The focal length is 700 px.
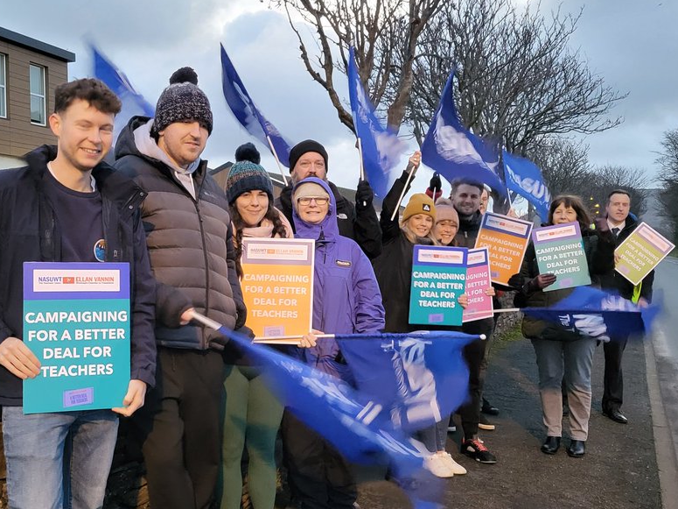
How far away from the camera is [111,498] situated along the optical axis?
10.4ft

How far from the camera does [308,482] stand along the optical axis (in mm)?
3908

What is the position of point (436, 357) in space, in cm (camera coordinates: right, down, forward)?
(56, 60, 411)

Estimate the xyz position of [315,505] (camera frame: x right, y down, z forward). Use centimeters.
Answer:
(-14, 144, 396)

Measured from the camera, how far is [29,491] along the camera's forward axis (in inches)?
92.9

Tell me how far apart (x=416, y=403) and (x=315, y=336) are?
0.93 metres

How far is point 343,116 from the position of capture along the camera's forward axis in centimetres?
1187

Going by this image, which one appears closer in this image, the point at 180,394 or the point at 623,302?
the point at 180,394

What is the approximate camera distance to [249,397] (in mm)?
3621

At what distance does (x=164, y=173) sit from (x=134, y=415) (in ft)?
3.46

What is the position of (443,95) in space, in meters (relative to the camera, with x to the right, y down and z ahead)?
(0.80, -1.23, 5.58)

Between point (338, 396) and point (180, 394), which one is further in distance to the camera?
point (338, 396)

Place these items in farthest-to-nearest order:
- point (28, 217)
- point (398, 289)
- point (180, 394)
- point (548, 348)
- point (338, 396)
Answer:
1. point (548, 348)
2. point (398, 289)
3. point (338, 396)
4. point (180, 394)
5. point (28, 217)

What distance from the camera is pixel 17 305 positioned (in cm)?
234

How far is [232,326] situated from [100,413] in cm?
76

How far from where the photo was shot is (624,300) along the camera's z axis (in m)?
6.44

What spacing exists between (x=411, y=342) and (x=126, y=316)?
6.00 feet

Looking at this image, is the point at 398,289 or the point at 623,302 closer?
the point at 398,289

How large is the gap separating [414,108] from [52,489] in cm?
1630

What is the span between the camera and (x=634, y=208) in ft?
189

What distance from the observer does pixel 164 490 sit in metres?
2.83

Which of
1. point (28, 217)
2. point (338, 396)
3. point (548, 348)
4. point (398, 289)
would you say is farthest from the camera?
point (548, 348)

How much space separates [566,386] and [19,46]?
2165 centimetres
